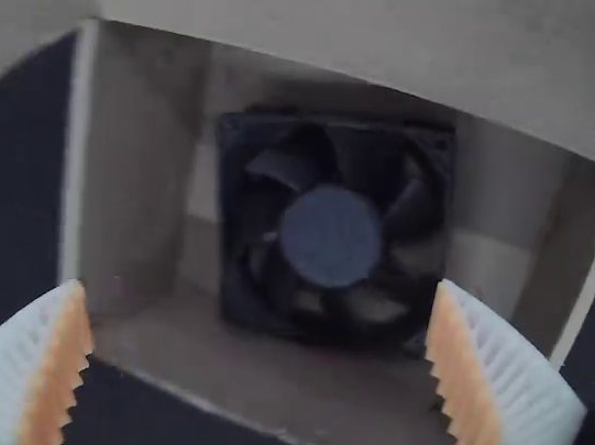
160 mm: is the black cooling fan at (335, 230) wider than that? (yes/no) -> no
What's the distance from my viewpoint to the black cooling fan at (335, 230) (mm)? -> approx. 239 mm
